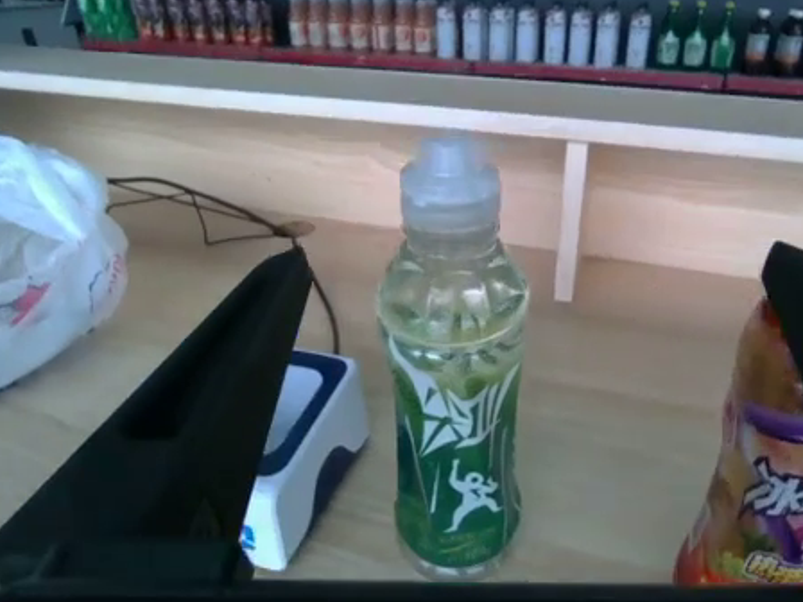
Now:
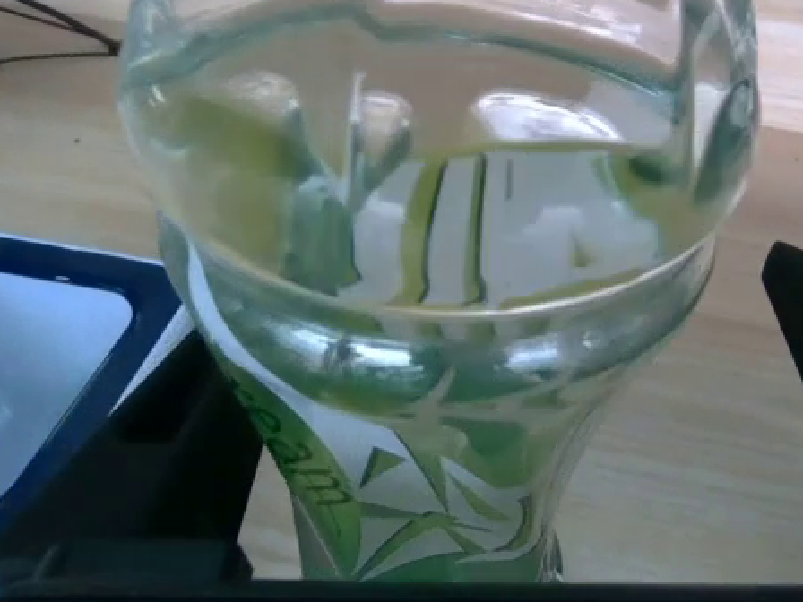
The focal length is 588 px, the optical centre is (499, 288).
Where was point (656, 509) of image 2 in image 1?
[587, 500]
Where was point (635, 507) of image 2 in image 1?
[574, 499]
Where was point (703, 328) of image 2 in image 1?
[635, 406]
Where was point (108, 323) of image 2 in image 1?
[311, 383]
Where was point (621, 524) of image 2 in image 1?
[565, 506]
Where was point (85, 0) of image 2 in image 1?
[259, 201]
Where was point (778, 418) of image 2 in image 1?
[673, 457]
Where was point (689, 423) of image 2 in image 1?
[615, 458]
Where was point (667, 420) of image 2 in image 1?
[602, 455]
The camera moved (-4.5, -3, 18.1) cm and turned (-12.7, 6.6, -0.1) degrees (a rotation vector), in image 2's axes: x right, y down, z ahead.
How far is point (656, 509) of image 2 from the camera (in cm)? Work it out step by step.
In image 1: (587, 500)
Lens distortion: small
Corrected for the turn = (587, 500) rotated by (12.7, -6.6, 0.1) degrees = (515, 360)
Disparity in y = 360 - 509 = -149 px
Pixels from centre = 360 - 288 = 72 px
Depth = (focal length * move down - pixels from centre * move ahead) / disparity = (588 * (-3) - 72 * 18.1) / (-149) = (-1764 - 1303.2) / (-149) = -3067.2 / (-149) = 20.6 cm
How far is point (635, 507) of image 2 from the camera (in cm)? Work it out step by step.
In image 1: (574, 499)
Lens distortion: small
Corrected for the turn = (574, 499) rotated by (12.7, -6.6, 0.1) degrees = (503, 360)
Disparity in y = 360 - 507 = -147 px
Pixels from centre = 360 - 288 = 72 px
Depth = (focal length * move down - pixels from centre * move ahead) / disparity = (588 * (-3) - 72 * 18.1) / (-147) = (-1764 - 1303.2) / (-147) = -3067.2 / (-147) = 20.9 cm
